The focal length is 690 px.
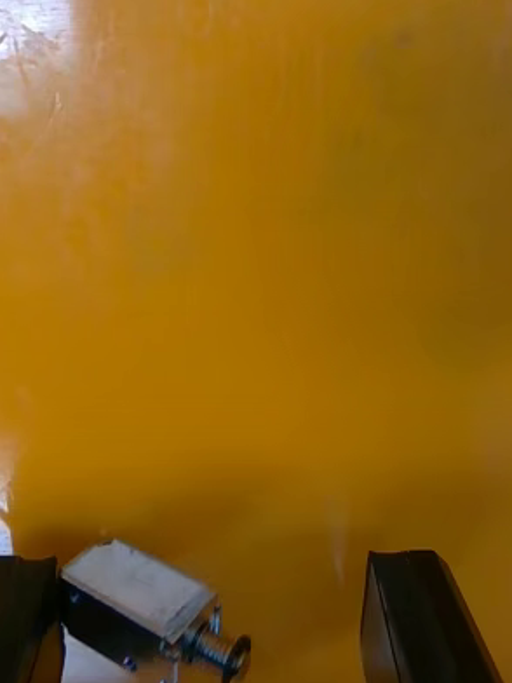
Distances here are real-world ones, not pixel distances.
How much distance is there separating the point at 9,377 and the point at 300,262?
0.143 feet

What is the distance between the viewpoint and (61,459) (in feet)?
0.33

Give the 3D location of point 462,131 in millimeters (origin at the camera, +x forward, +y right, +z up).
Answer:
(86, 26, 27)

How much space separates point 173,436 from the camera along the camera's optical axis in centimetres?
10.1

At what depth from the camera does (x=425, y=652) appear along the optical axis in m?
0.09

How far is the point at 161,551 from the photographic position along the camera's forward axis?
10.8 centimetres

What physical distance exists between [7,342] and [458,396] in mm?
64

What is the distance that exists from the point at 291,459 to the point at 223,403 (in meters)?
0.01

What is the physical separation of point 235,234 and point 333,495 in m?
0.04

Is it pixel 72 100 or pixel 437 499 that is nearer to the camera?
pixel 72 100

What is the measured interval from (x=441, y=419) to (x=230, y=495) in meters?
0.03

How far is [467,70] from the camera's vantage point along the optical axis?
0.273ft

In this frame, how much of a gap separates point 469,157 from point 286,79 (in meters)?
0.03

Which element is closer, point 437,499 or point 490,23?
point 490,23

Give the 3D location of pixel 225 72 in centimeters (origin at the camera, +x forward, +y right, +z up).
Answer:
(8.2, -0.4, 3.3)

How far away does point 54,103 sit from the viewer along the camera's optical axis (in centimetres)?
8.2

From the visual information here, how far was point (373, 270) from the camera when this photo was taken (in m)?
0.09

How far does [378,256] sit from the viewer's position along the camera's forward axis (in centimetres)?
9.2

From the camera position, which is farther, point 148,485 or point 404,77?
point 148,485

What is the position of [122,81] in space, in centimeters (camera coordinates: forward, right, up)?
(8.1, -1.7, 3.2)

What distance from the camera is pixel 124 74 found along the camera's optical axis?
8.1 cm
